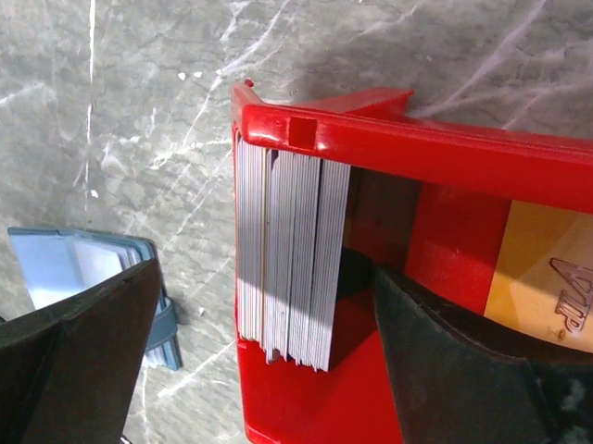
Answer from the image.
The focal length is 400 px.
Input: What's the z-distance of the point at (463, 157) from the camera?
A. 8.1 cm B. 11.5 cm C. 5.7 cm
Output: A. 8.1 cm
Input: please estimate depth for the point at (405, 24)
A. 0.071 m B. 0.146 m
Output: B. 0.146 m
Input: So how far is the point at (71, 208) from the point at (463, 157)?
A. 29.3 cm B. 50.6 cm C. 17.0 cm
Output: A. 29.3 cm
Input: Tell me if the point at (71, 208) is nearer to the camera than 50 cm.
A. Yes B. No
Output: A. Yes
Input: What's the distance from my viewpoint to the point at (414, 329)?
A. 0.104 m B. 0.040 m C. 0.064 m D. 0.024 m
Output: A. 0.104 m
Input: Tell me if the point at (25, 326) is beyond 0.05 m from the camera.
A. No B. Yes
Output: B. Yes
